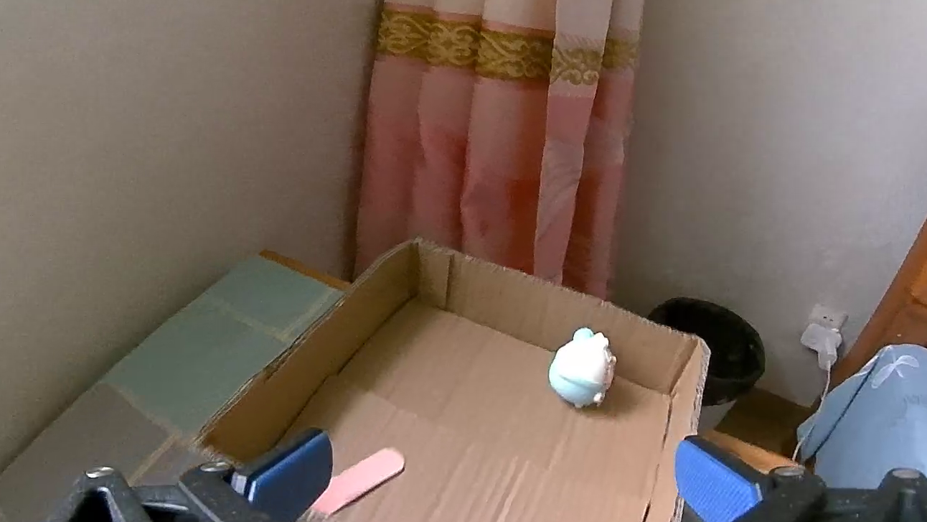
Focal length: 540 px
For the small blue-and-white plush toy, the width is 46 millimetres.
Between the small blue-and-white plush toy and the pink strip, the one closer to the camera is the pink strip.
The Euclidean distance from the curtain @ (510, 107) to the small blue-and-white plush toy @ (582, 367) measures 374 millimetres.
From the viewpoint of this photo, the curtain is 611 millimetres away.
